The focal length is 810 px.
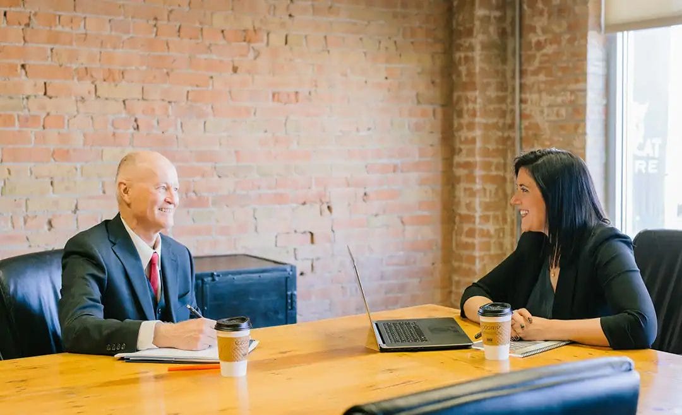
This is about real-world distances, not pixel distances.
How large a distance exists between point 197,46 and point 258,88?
1.36 feet

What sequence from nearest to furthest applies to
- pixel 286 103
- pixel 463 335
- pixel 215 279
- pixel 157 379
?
1. pixel 157 379
2. pixel 463 335
3. pixel 215 279
4. pixel 286 103

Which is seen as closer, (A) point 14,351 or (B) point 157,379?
(B) point 157,379

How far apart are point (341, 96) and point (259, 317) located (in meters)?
1.54

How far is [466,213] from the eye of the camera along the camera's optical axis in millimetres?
5215

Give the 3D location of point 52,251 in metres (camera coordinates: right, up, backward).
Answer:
(-1.00, -0.15, -2.79)

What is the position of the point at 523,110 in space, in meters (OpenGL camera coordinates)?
(1.16, 0.62, -5.13)

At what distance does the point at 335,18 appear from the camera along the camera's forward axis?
4.79 m

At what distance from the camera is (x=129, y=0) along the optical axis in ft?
13.6

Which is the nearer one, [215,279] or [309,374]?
[309,374]

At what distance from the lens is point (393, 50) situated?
5.02 metres

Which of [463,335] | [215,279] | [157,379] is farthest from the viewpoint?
[215,279]

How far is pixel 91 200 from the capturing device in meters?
4.08

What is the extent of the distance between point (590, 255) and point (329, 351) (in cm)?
91

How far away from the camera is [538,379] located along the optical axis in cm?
106

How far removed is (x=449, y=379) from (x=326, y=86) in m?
2.96

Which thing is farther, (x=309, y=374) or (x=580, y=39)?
(x=580, y=39)

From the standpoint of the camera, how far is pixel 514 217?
5199 millimetres

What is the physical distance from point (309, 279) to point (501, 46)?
6.34ft

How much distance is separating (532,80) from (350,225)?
1.47 metres

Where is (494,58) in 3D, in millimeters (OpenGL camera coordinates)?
(975, 951, -5129)

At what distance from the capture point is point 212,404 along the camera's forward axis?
184 centimetres

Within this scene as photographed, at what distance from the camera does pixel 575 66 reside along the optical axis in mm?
4801
